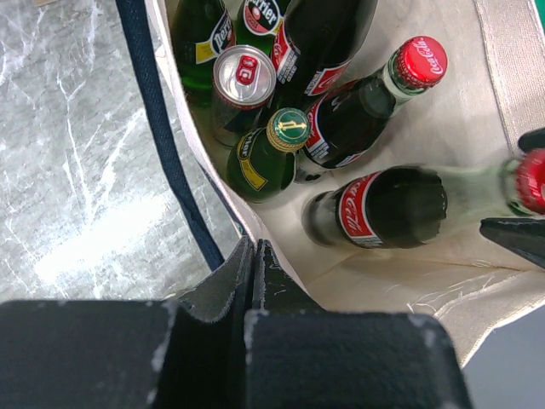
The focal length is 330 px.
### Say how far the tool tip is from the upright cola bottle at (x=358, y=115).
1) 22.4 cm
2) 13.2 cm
2)

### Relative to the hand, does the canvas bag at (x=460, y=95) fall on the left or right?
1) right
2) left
1)

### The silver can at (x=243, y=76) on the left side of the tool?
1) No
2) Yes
2)

